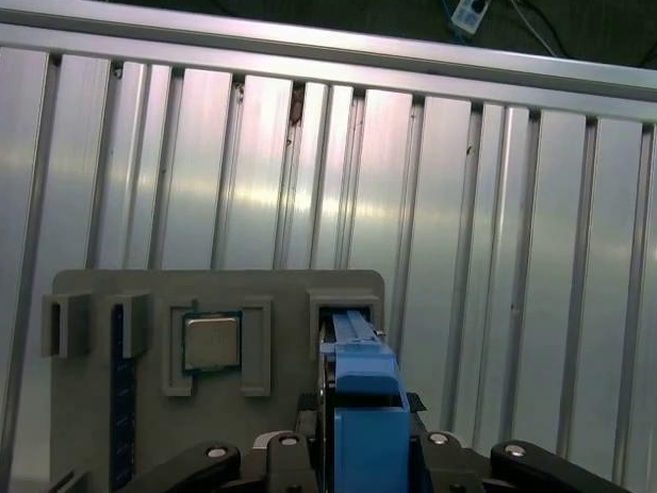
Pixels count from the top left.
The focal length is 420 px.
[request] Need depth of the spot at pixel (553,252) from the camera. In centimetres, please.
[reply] Its depth is about 28.1 cm.
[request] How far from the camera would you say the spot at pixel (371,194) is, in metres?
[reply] Around 0.278 m.
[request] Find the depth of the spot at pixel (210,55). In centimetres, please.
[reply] Its depth is about 27.7 cm.
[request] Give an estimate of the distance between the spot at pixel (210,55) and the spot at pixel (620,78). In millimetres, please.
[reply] Roughly 276 mm.
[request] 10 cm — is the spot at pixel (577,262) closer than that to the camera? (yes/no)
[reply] No
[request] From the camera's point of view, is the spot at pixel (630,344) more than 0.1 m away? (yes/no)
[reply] Yes
